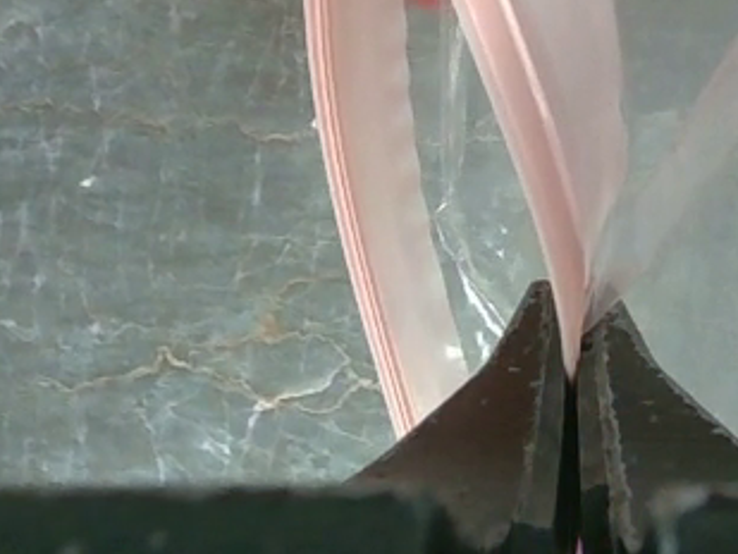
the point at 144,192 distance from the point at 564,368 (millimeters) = 341
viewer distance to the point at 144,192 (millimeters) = 430
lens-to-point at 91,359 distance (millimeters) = 434
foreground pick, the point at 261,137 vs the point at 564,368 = point at 564,368
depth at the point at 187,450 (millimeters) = 408
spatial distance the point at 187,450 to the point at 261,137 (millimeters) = 119
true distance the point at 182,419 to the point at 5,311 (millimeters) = 98
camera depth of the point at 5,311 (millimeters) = 457
